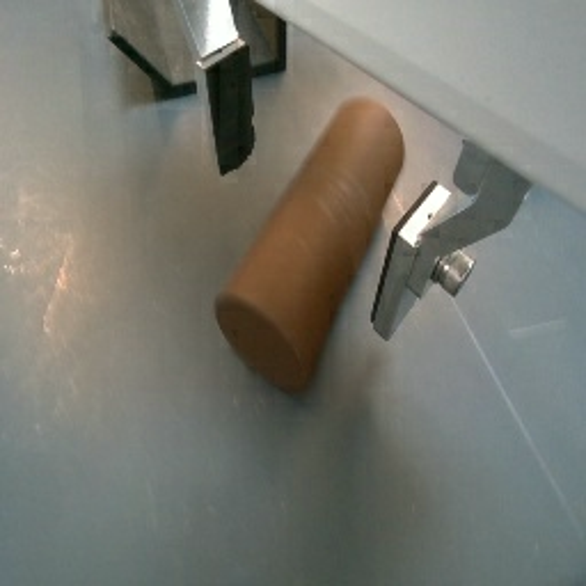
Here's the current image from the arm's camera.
Operator: The spot at column 266, row 62 vs the spot at column 81, row 422, which is nearer the lens?
Robot: The spot at column 81, row 422
Operator: Can you see whether the spot at column 111, row 346 or the spot at column 97, row 186 is farther from the camera?
Robot: The spot at column 97, row 186
Operator: Which is farther away in this picture, the spot at column 113, row 46 or the spot at column 376, row 536?
Robot: The spot at column 113, row 46
Operator: Range to the spot at column 30, row 438? Answer in inches.
Robot: 5.4 in
Operator: Based on this photo, what's the distance between the spot at column 30, row 438 and the spot at column 113, row 46? Answer in inches.
Robot: 8.3 in
Operator: how far apart the spot at column 111, row 346 and the spot at column 266, row 62
Answer in inches.
Robot: 6.6 in
